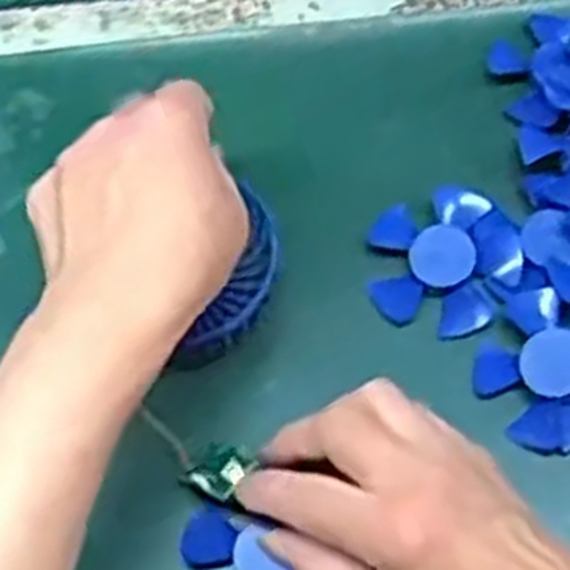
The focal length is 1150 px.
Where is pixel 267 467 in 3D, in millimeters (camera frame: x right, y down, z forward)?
(-6, 73, 472)

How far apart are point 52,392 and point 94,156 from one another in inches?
3.62

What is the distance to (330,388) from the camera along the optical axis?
1.717 ft

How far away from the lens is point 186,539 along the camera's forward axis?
0.491m

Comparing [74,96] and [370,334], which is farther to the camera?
[74,96]

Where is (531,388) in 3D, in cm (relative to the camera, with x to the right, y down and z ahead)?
(11.0, 4.6, 50.6)

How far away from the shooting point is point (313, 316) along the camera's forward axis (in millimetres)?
536

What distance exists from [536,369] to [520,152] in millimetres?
111

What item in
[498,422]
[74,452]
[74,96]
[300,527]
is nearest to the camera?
[74,452]

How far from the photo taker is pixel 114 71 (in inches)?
23.32

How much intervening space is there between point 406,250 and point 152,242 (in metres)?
0.156

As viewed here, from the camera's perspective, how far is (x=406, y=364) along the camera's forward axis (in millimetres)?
522

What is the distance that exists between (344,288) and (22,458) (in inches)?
7.38

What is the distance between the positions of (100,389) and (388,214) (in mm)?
194

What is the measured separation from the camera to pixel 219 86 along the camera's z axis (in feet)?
1.917

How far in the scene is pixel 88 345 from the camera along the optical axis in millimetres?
413

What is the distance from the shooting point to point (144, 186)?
0.430 meters

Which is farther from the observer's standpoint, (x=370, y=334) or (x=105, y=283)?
(x=370, y=334)

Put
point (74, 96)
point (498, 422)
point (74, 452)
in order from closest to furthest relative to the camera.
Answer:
point (74, 452) → point (498, 422) → point (74, 96)

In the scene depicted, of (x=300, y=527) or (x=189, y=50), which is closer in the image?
(x=300, y=527)

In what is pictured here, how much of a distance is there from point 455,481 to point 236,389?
0.422 ft

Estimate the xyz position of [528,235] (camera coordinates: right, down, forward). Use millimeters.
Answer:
(116, -24, 537)

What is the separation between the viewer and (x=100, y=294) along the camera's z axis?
418mm
